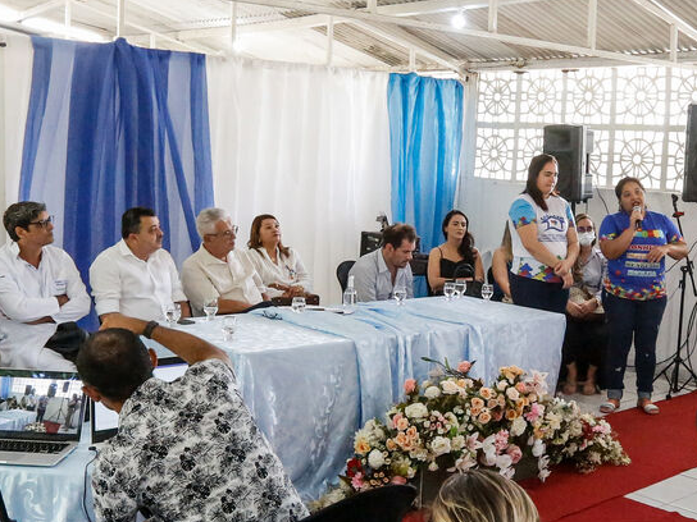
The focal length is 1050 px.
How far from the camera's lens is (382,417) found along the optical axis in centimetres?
450

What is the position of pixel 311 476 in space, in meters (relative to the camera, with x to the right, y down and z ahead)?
(-0.15, 0.91, 4.38)

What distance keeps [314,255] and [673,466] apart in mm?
3083

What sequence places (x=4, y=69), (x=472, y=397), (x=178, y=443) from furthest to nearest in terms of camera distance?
(x=4, y=69)
(x=472, y=397)
(x=178, y=443)

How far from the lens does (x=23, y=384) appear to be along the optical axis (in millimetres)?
2746

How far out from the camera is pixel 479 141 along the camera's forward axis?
8.85m

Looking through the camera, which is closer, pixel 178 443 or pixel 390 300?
pixel 178 443

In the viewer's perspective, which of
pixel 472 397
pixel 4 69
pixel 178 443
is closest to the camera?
pixel 178 443

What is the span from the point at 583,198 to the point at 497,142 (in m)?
1.34

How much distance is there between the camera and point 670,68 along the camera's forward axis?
7.42 metres

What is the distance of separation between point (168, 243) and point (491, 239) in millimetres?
3351

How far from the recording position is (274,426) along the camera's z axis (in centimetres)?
413

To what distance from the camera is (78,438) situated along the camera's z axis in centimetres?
267

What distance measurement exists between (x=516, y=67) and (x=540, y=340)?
11.6 feet

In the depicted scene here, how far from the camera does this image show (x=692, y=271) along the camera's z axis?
7.54m

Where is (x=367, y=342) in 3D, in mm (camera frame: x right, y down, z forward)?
(75, 342, 4438)

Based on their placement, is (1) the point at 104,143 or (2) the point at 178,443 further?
(1) the point at 104,143

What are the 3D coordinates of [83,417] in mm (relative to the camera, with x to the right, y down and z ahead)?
(-737, 437, 2854)

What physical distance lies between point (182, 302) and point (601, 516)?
225cm

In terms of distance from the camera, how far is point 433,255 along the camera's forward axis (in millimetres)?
6641

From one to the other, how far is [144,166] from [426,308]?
1.94m

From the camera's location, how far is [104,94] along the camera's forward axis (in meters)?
5.84

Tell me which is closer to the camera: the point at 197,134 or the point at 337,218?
the point at 197,134
